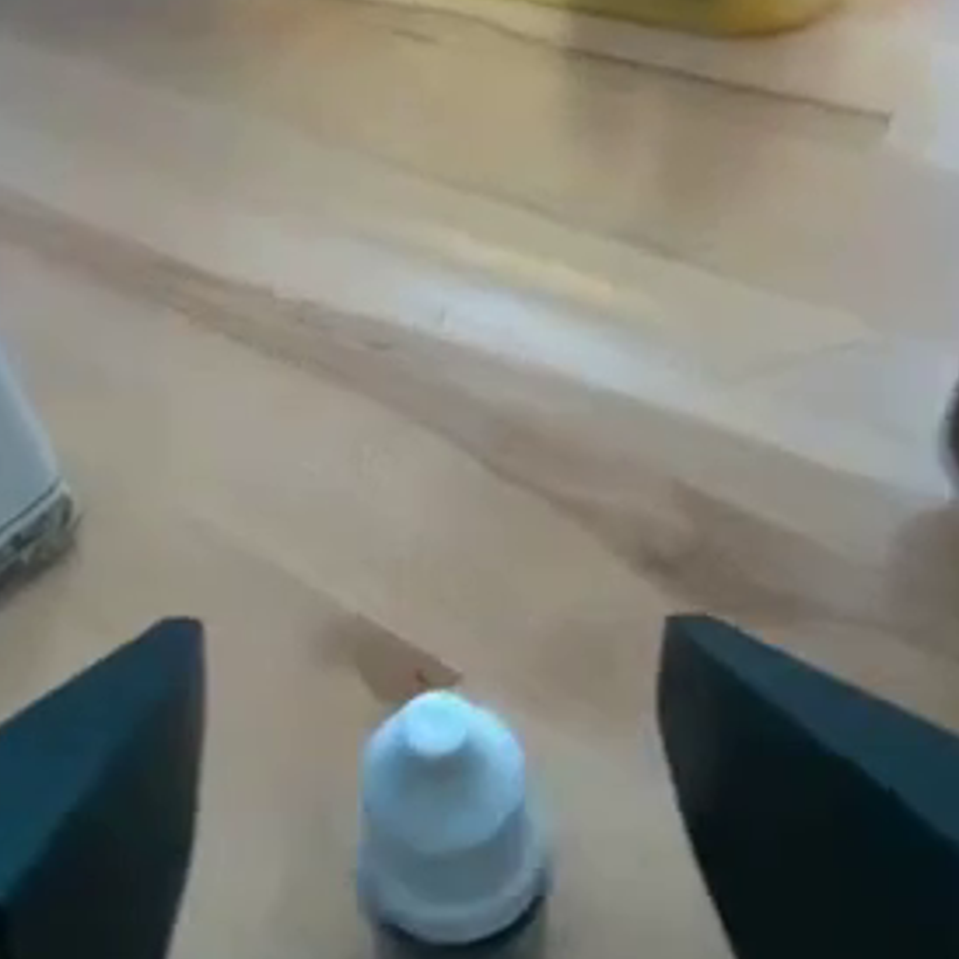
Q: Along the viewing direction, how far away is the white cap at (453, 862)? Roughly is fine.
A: 0.10 metres
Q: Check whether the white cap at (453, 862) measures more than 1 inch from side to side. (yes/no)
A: No
